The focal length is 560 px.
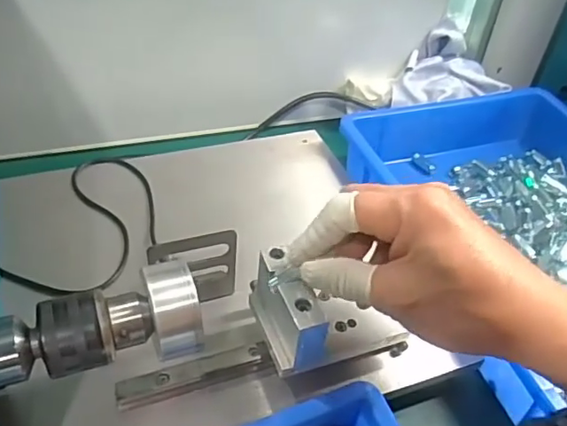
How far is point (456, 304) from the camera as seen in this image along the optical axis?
0.882 ft

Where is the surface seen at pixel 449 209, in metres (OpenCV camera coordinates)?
(0.083, -0.002, 0.280)

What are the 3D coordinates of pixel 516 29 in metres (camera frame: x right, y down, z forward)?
(0.266, -0.209, 0.640)

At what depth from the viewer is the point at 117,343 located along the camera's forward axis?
294 millimetres

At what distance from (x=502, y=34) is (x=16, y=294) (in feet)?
1.874

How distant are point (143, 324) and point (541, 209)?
36.2cm

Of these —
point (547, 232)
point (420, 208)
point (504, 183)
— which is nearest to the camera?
point (420, 208)

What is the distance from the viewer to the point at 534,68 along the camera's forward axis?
67.2 centimetres

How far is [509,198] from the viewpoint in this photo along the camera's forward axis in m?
0.524

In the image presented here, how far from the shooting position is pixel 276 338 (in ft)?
1.134

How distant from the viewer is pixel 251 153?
549mm

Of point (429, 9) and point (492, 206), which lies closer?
point (492, 206)

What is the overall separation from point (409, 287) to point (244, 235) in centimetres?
21.4

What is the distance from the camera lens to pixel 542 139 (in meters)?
0.604

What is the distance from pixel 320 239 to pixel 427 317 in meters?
0.071

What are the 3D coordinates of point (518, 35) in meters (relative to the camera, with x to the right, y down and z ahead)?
(0.272, -0.204, 0.646)

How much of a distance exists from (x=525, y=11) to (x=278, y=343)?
50.2 centimetres

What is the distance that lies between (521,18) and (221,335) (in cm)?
50.3

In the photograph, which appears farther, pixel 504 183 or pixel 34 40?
pixel 504 183

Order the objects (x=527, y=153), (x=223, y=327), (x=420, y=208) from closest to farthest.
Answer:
1. (x=420, y=208)
2. (x=223, y=327)
3. (x=527, y=153)

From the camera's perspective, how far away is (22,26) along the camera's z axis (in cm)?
46.8

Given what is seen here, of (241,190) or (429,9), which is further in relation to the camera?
(429,9)

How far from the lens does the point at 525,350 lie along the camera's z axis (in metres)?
0.266
